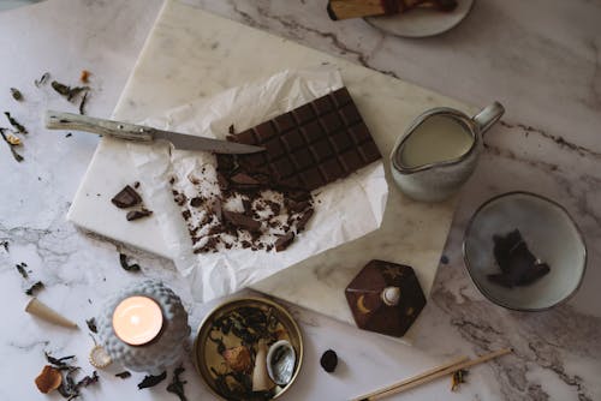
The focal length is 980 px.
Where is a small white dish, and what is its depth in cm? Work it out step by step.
Position in the image: (539, 240)
Edges: (474, 214), (578, 286)
Size in pixels = sqrt((578 - 474)**2 + (286 - 214)**2) = 126 px
True size ~ 12.1 cm
Distance from the camera = focal length * true size / size in pixels = 980 * 12.1 / 126 = 94.1 cm
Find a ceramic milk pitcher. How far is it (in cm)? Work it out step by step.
Position in the image: (440, 151)
Edges: (399, 187), (497, 102)
Size in pixels = sqrt((497 - 399)**2 + (187 - 102)**2) = 130 px
True size ~ 12.1 cm
Distance from the camera = focal length * true size / size in pixels = 980 * 12.1 / 130 = 91.2 cm
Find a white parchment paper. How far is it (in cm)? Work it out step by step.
Position in the image: (248, 112)
Edges: (140, 177), (387, 189)
Size in pixels = sqrt((387 - 140)**2 + (189 - 177)**2) = 247 px
True size ~ 23.9 cm
Distance from the camera = focal length * true size / size in pixels = 980 * 23.9 / 247 = 94.8 cm
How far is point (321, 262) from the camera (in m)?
0.947
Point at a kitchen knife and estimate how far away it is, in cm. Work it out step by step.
Position in the image: (141, 132)
Edges: (45, 118), (263, 149)
Size in pixels = sqrt((263 - 45)**2 + (149 - 118)**2) = 220 px
True size ~ 21.1 cm
Distance from the camera = focal length * true size / size in pixels = 980 * 21.1 / 220 = 94.0 cm
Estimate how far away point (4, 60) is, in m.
0.993
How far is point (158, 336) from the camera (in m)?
0.863
